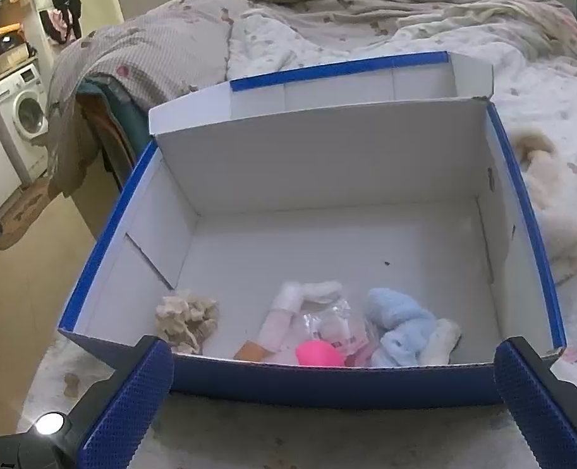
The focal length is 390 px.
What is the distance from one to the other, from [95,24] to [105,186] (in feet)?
10.016

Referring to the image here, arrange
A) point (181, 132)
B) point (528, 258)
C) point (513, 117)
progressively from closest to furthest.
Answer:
point (528, 258)
point (181, 132)
point (513, 117)

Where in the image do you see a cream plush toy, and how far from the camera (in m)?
(568, 240), 0.284 m

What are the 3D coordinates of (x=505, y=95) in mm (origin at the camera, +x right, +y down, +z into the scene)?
(450, -297, 688)

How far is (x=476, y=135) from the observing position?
31.6 centimetres

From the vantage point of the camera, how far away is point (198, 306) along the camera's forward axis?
0.356 m

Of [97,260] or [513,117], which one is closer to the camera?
[97,260]

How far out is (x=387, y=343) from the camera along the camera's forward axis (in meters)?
0.253

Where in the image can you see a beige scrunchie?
(187, 317)

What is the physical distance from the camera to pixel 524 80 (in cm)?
74.0

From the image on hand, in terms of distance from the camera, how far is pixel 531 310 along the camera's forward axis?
20.2 cm

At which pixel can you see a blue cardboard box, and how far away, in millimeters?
[340, 390], 222 millimeters

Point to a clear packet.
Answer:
(337, 330)

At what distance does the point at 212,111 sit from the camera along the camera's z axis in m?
0.531

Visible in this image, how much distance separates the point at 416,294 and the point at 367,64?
0.361 metres

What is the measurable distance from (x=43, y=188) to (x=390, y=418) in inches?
109.14

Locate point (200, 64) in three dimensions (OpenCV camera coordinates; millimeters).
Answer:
(-209, -381, 811)

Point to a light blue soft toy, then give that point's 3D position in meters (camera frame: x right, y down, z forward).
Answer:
(403,327), at (0.079, 0.065, 0.258)

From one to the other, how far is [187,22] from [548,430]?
114.1 cm

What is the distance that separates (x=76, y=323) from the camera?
0.270 metres

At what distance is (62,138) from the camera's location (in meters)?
0.711
